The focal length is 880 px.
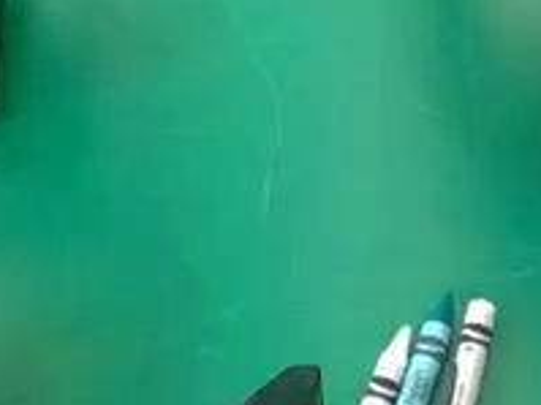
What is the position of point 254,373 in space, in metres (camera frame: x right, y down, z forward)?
(-0.004, 0.051, 0.260)

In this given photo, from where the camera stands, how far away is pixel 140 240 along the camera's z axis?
0.979 feet

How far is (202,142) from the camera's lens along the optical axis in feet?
1.05

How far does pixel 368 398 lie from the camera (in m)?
0.24

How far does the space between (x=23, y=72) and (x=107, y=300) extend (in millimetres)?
118

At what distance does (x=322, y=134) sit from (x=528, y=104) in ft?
0.24

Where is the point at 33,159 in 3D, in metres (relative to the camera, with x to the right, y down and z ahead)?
(-0.083, -0.015, 0.330)

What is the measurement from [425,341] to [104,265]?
4.34 inches

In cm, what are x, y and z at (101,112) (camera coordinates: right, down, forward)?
(-6.1, -3.3, 33.8)

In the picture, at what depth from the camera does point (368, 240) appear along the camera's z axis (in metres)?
0.28

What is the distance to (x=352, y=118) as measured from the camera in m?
0.31

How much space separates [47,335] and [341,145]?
114 mm

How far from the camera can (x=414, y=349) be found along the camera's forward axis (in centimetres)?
24.8

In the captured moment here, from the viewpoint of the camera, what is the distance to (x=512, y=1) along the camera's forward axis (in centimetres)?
33.3

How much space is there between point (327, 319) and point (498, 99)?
10.3cm

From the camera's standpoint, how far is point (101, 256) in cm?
29.8

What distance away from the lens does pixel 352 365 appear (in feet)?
0.84
